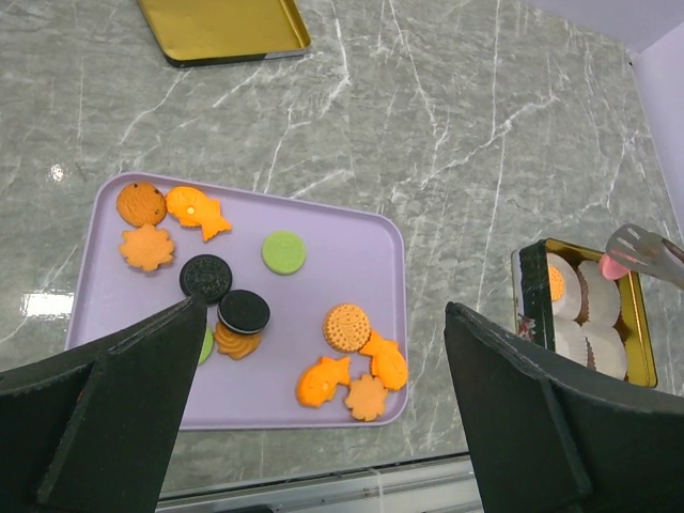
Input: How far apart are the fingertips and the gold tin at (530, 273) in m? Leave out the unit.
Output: 0.438
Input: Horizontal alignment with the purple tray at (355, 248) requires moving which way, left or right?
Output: right
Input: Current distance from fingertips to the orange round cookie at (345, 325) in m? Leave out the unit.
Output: 0.272
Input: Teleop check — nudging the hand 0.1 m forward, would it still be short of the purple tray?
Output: Yes
